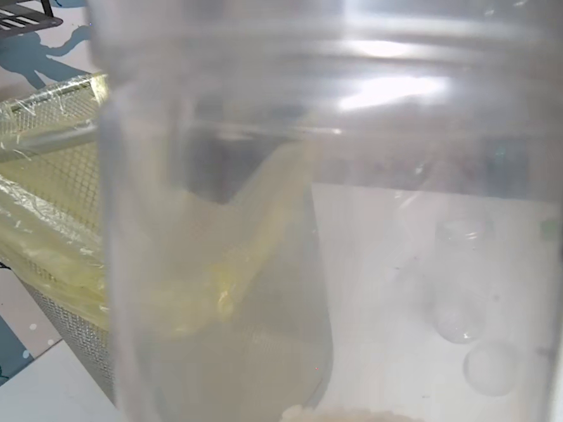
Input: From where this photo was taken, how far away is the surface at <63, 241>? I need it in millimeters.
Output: I'd estimate 242 millimeters.
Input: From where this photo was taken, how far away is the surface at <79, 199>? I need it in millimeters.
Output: I'd estimate 235 millimeters.
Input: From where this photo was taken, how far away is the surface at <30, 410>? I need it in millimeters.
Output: I'd estimate 484 millimeters.
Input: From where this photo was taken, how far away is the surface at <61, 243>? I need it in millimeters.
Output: I'd estimate 242 millimeters.
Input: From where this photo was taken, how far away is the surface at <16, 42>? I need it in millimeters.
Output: I'd estimate 597 millimeters.
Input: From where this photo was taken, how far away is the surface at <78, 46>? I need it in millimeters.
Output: I'd estimate 652 millimeters.
